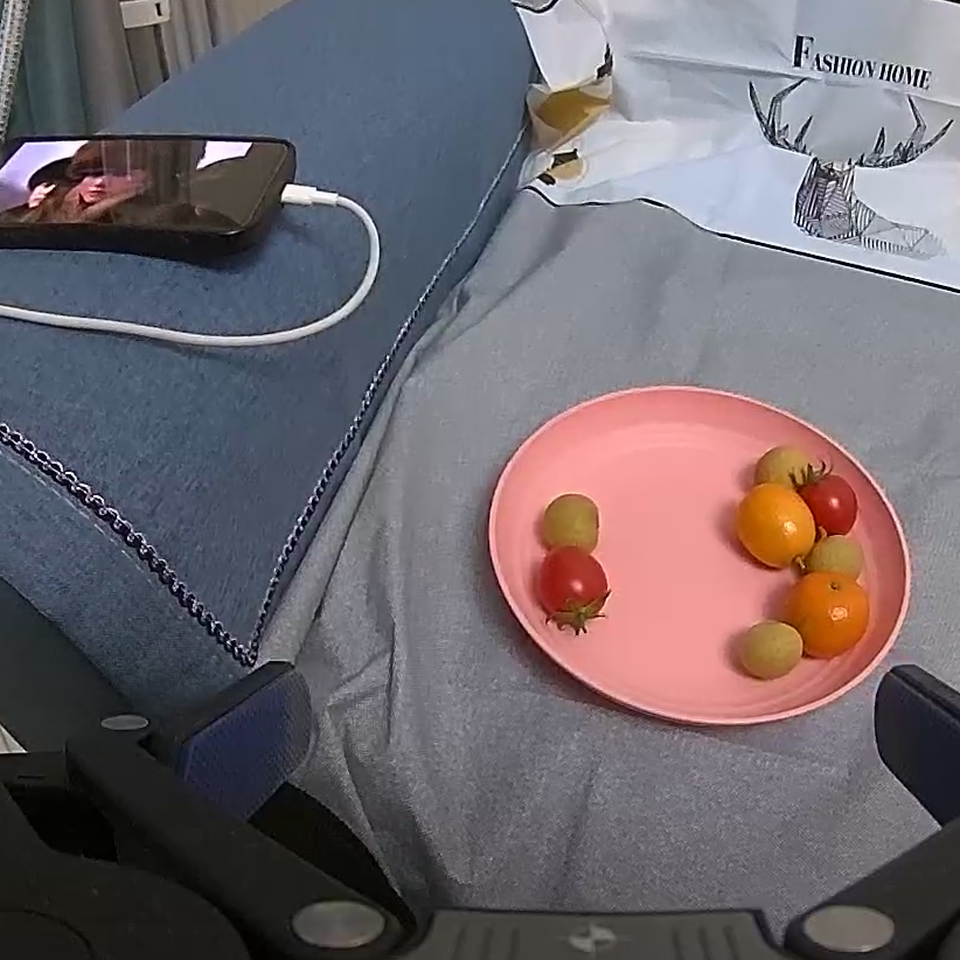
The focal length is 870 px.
Input: Suppose the smaller stemless orange fruit at x=826, y=606 is dragged straight away from the blue armrest at x=92, y=516. Which way does it move in the camera's view, right or left?
Output: right
Input: If the smaller stemless orange fruit at x=826, y=606 were picked up and set down right beside the blue armrest at x=92, y=516, would it have moved mostly away from the camera or toward the camera?
Output: toward the camera
Input: Suppose the pink plate at x=663, y=458 gets the label 'smaller item' and the smaller stemless orange fruit at x=826, y=606 gets 'larger item'. Is that labeling mistaken?
Output: yes
Input: Exchanging the smaller stemless orange fruit at x=826, y=606 with the red tomato at x=572, y=585, does the smaller stemless orange fruit at x=826, y=606 travel toward the image's left or right side?
Output: left
Input: If they were matching objects, which would take up fewer pixels in this wrist-camera shot, the smaller stemless orange fruit at x=826, y=606 or the blue armrest at x=92, y=516?
Output: the smaller stemless orange fruit
Input: To place a cup beside the blue armrest at x=92, y=516 on the side away from the red tomato at x=572, y=585, should it go right or left of the blue armrest at x=92, y=516 in the image?
Output: left
